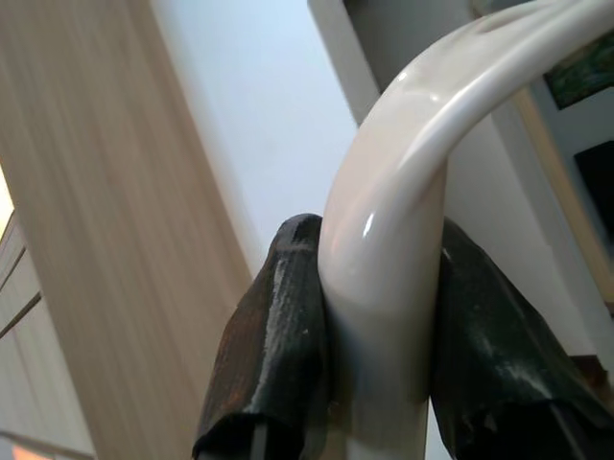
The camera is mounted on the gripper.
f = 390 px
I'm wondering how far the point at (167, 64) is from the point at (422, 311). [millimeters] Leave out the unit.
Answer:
1156
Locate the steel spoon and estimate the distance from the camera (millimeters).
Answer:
Not in frame.
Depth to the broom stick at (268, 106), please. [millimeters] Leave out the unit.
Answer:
Broom stick not visible.
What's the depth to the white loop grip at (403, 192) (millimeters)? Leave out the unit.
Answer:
57
